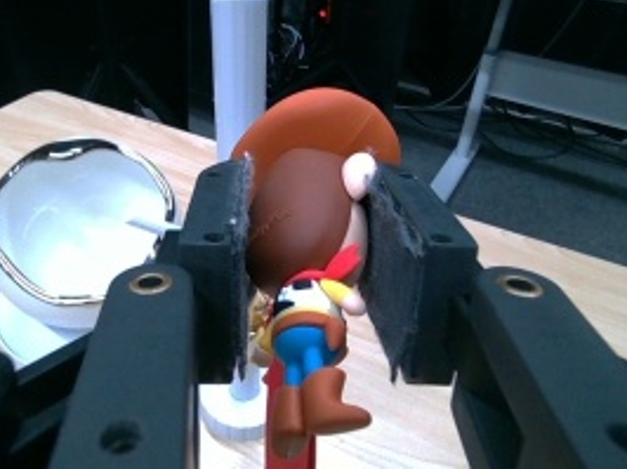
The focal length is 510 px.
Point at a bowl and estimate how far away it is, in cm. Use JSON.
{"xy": [78, 213], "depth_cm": 40.0}
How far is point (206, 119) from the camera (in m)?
1.800
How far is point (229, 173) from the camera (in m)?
0.098
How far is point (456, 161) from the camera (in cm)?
162.5
